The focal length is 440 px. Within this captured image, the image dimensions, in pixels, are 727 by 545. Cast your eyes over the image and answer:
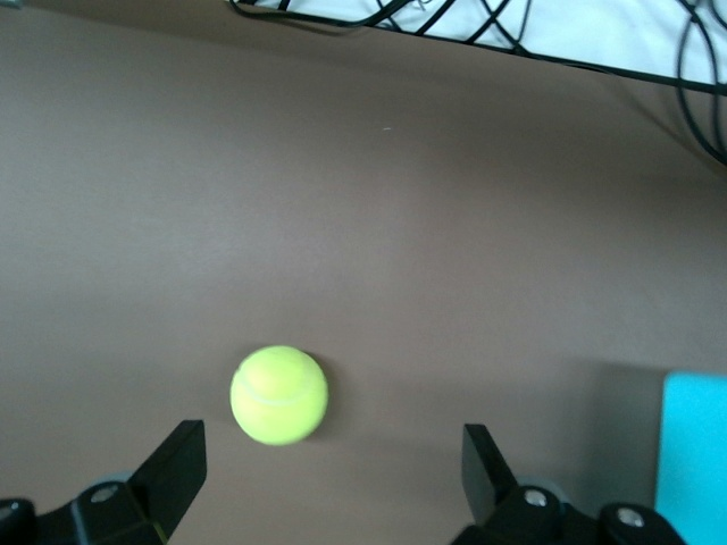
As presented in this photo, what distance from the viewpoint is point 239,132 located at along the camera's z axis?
1.240ft

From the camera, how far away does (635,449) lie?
1.122ft

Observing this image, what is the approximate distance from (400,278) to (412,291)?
0.57 inches

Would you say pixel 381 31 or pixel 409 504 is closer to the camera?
pixel 409 504

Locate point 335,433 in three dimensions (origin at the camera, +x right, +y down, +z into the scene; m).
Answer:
(-0.025, 0.127, 0.352)

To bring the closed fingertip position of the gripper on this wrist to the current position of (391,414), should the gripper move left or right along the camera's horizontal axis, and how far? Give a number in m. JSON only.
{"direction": "right", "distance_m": 0.031}

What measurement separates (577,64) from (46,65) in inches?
18.46

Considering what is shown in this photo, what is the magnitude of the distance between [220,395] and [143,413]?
0.216 feet

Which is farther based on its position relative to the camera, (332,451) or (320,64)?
(320,64)

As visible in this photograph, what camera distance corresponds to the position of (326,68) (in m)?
0.382

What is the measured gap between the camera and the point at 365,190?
369 millimetres

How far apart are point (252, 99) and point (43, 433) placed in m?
0.330

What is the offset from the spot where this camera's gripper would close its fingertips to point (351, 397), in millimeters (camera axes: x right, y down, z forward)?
(-1, 40, 190)

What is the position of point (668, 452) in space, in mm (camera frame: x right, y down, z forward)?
(237, 140, 341)

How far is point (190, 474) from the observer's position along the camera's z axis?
0.137 m

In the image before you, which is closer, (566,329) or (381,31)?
(566,329)

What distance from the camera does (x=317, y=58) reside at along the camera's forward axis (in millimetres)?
383

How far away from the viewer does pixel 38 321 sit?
36.8cm

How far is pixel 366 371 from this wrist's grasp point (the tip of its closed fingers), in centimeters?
19.3

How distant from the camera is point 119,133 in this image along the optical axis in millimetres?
382

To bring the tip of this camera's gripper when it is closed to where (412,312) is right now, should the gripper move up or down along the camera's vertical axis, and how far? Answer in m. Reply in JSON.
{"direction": "up", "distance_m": 0.028}

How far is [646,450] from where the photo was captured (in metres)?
0.342

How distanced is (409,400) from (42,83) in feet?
1.389

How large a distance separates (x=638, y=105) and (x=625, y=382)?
0.232 meters

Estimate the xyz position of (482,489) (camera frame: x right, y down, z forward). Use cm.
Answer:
(3.2, 6.0, 12.2)
